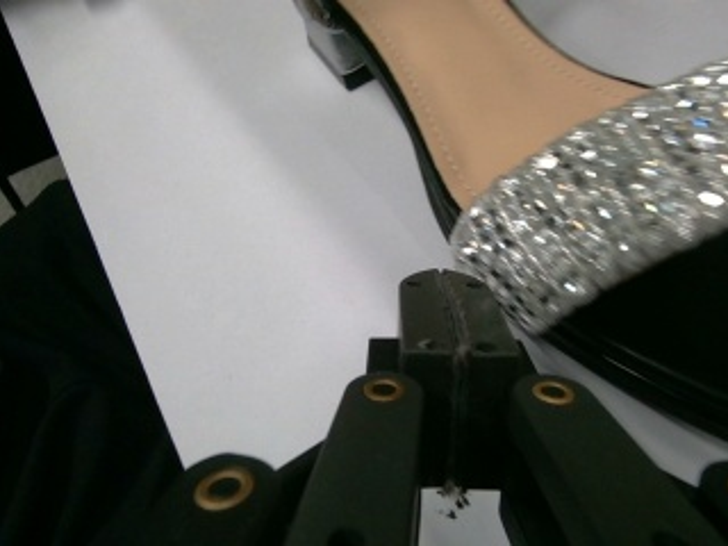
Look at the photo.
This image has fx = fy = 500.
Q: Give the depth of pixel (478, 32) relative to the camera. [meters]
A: The camera is 0.164m from pixel (478, 32).
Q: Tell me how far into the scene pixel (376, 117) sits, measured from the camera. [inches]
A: Roughly 7.4in.
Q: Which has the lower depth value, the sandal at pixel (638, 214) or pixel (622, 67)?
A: It's the sandal at pixel (638, 214).
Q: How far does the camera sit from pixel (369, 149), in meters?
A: Pixel (369, 149) sits about 0.181m away.
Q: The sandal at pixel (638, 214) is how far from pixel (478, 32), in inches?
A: About 4.0in apart.
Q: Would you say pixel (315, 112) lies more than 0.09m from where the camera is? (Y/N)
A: Y
